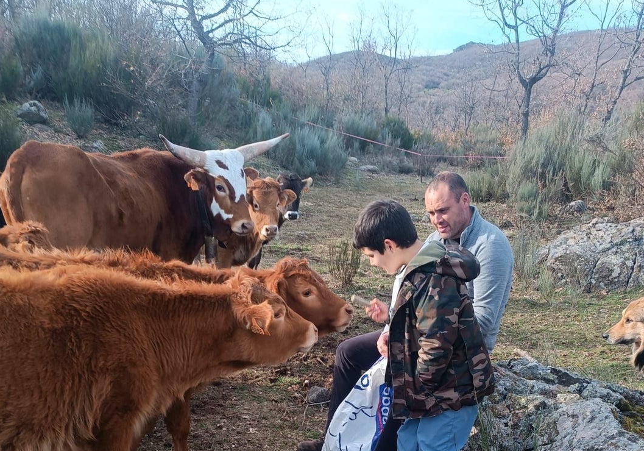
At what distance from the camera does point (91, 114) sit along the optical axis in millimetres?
13030

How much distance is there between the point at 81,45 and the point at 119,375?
47.2 ft

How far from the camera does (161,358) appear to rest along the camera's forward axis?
2981 millimetres

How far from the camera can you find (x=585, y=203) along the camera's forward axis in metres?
12.7

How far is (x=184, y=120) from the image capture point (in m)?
14.6

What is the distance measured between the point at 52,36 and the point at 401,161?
13.3m

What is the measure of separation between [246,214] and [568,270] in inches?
210

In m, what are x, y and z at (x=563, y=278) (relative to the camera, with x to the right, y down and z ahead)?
(3.71, 0.82, 8.61)

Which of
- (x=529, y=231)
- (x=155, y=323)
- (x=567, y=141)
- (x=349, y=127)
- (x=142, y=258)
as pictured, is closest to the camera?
(x=155, y=323)

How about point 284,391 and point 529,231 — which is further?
point 529,231

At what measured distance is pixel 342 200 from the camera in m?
15.2

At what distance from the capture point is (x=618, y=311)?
291 inches

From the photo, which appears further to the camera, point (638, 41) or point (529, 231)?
point (638, 41)

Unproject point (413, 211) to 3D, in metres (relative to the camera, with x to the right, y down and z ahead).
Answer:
(2.27, -0.36, 13.96)

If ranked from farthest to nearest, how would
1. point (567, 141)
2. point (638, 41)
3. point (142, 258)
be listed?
point (638, 41), point (567, 141), point (142, 258)

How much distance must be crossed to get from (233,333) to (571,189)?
1220cm

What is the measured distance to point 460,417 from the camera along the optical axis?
9.67 ft

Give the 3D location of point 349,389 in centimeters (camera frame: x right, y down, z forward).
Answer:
(19, 115, 396)

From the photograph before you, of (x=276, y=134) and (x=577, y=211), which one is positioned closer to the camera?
(x=577, y=211)

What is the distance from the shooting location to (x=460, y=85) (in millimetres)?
60582

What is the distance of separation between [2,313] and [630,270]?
8.34 m

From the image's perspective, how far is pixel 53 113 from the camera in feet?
43.0

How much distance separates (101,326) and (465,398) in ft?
6.14
